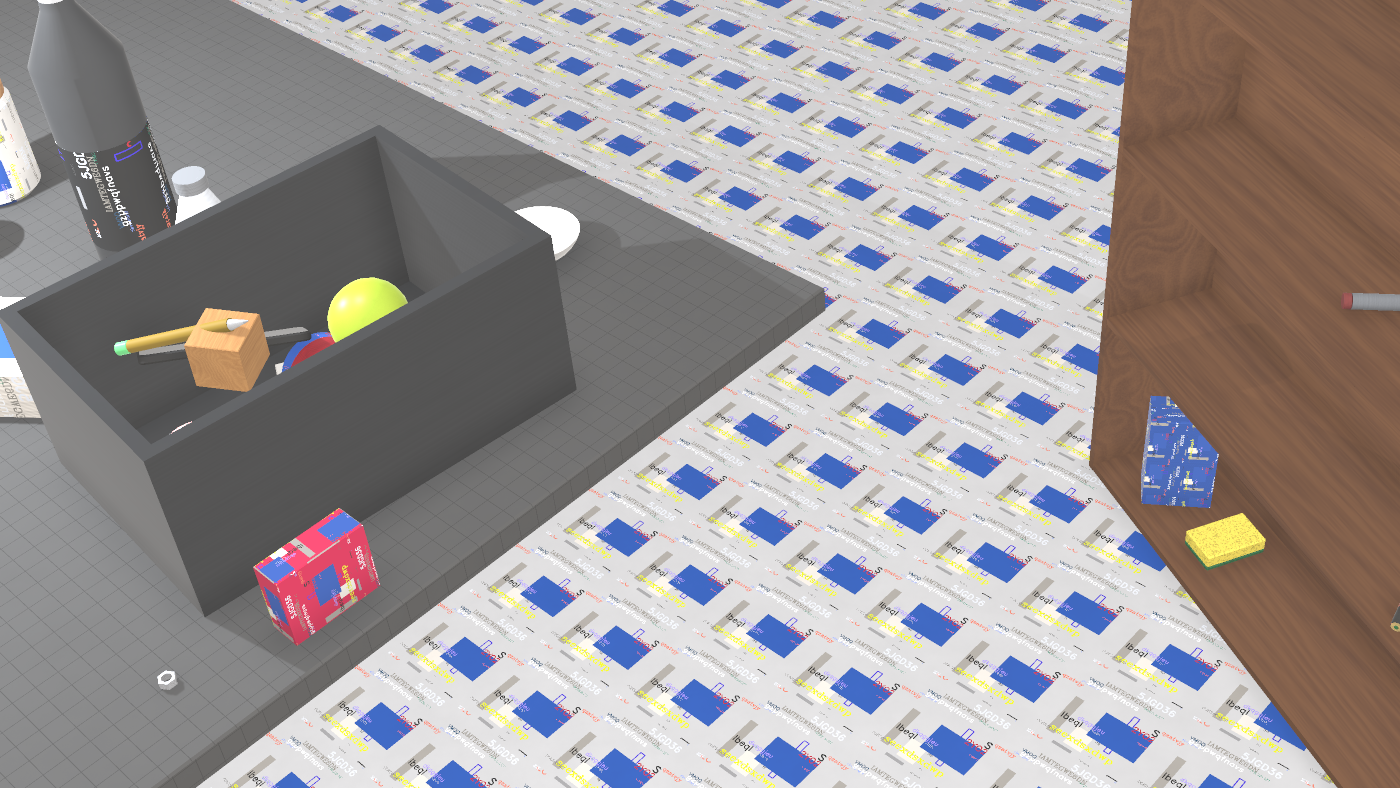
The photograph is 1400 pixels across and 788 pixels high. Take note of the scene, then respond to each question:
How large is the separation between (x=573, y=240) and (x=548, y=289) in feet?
0.738

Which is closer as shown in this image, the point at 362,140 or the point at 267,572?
the point at 267,572

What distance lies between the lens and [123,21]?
2.165 m

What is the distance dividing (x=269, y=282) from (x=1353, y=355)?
114.9cm

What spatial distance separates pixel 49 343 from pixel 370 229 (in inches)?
12.43

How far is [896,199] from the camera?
317.5 centimetres

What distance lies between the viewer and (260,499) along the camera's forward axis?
1.362 meters

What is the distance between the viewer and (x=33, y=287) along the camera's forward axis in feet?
5.719

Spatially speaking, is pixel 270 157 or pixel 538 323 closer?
pixel 538 323

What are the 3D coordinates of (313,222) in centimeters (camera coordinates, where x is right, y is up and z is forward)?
(-35.3, 15.7, 158.5)

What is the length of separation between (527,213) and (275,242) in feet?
0.900

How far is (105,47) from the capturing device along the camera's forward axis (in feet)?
5.240

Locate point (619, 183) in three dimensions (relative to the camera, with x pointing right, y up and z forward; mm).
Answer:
(-153, 399, 3287)

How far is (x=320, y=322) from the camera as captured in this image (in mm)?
1644

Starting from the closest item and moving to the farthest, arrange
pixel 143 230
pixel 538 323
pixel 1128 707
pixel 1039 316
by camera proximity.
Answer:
1. pixel 538 323
2. pixel 143 230
3. pixel 1128 707
4. pixel 1039 316

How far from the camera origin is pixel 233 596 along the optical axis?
1390 millimetres

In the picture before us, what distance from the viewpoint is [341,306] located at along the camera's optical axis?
144.1 centimetres
